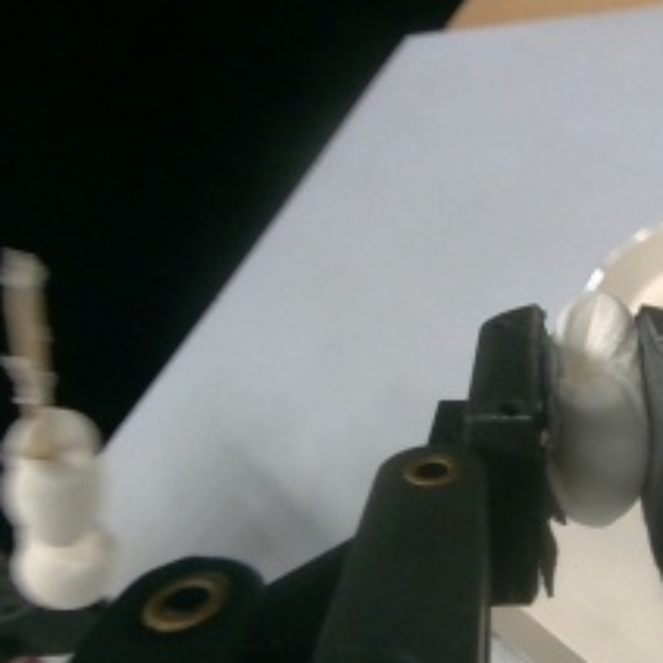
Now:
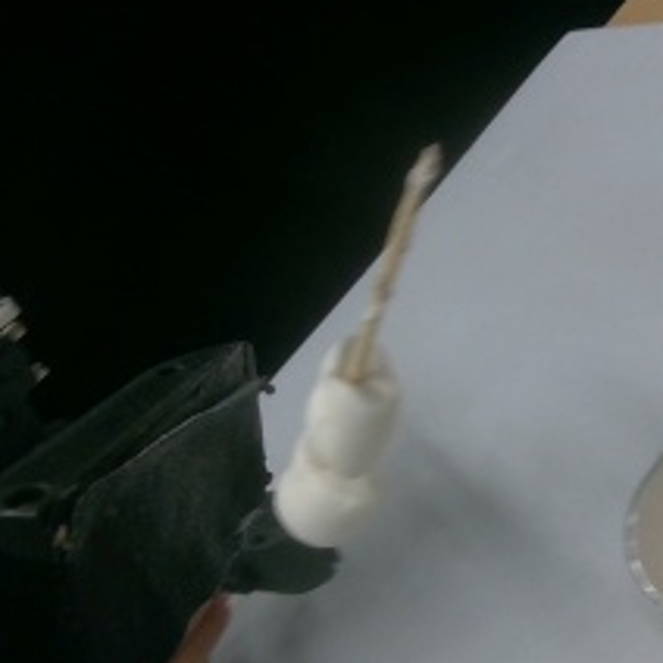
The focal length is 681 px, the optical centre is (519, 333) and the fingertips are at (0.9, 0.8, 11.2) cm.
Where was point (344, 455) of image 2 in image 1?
[49, 527]
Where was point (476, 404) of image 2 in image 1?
[307, 425]
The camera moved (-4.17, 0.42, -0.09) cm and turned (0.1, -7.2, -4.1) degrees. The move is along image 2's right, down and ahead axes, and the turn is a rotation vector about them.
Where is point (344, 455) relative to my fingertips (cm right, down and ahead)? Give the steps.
Same point in image 1: (49, 527)
Lens distortion: small
Corrected for the turn = (49, 527) rotated by (-0.1, 7.2, 4.1) degrees = (154, 485)
Parallax in x = 154 - 344 = -190 px
Pixels from centre = 154 - 519 = -365 px
Depth = (focal length * move right - pixels from centre * move ahead) / parallax = (681 * (-4.17) - (-365) * (-0.09)) / (-190) = (-2839.77 - 32.85) / (-190) = -2872.62 / (-190) = 15.1 cm
Right of the camera = (x - centre x) * depth / focal length = (344 - 519) * 15.1 / 681 = -3.9 cm
Down from the camera = (y - centre y) * depth / focal length = (455 - 333) * 15.1 / 681 = 2.7 cm
From the fingertips = (right, down, depth) - fingertips = (-3.9, 2.7, 15.1) - (0.9, 0.8, 11.2) = (-4.8, 1.9, 3.9) cm
Between the fingers? no
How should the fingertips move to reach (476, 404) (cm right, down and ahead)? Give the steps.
Same point in image 1: (307, 425)
Lens distortion: small
Corrected for the turn = (307, 425) rotated by (-0.1, 7.2, 4.1) degrees = (392, 411)
Parallax in x = 392 - 476 = -84 px
Pixels from centre = 392 - 519 = -127 px
Depth = (focal length * move right - pixels from centre * move ahead) / parallax = (681 * (-4.17) - (-127) * (-0.09)) / (-84) = (-2839.77 - 11.43) / (-84) = -2851.2 / (-84) = 33.9 cm
Right of the camera = (x - centre x) * depth / focal length = (476 - 519) * 33.9 / 681 = -2.1 cm
Down from the camera = (y - centre y) * depth / focal length = (404 - 333) * 33.9 / 681 = 3.5 cm
From the fingertips = (right, down, depth) - fingertips = (-2.1, 3.5, 33.9) - (0.9, 0.8, 11.2) = (-3.0, 2.7, 22.7) cm
Between the fingers? no
